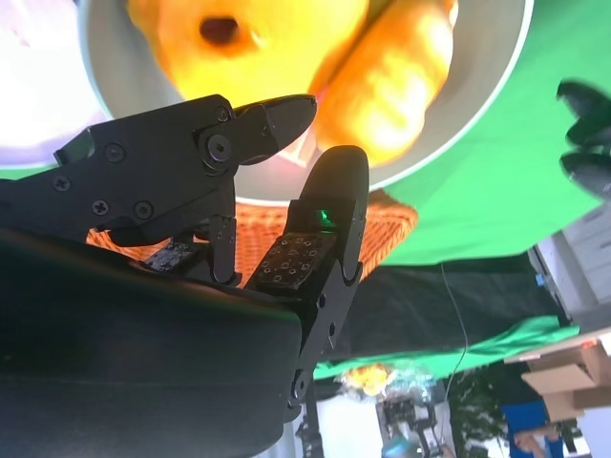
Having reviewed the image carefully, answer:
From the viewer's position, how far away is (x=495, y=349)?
104.7 centimetres

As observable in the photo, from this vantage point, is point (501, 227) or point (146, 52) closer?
point (146, 52)

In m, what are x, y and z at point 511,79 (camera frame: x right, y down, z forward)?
(0.171, -0.127, 0.314)

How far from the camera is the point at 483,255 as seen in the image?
647 mm

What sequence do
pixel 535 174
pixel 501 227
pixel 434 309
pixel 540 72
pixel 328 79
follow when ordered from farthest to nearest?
1. pixel 434 309
2. pixel 501 227
3. pixel 535 174
4. pixel 540 72
5. pixel 328 79

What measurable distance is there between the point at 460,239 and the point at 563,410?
216.9cm

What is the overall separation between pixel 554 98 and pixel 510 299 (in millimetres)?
879

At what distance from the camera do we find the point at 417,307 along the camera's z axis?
101.3 centimetres

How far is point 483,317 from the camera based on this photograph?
1.045 m

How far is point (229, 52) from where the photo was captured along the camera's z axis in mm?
182

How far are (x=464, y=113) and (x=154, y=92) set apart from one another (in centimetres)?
18.3

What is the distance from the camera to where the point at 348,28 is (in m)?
0.178

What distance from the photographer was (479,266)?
1.109 m

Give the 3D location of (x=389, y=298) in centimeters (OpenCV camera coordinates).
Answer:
(21.5, 19.0, 100.5)

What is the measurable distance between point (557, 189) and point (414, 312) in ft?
1.932

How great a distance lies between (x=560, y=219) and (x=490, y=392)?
160.47 inches

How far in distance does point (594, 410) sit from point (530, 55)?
104.19 inches

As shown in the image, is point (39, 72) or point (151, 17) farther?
point (39, 72)

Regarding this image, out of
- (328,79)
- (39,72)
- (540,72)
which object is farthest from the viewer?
(540,72)

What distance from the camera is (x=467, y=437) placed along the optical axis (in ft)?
13.191

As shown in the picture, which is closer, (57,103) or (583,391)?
(57,103)

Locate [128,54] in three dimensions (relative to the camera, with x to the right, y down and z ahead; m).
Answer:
(-0.090, -0.086, 0.182)

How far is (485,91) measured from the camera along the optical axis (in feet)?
0.699
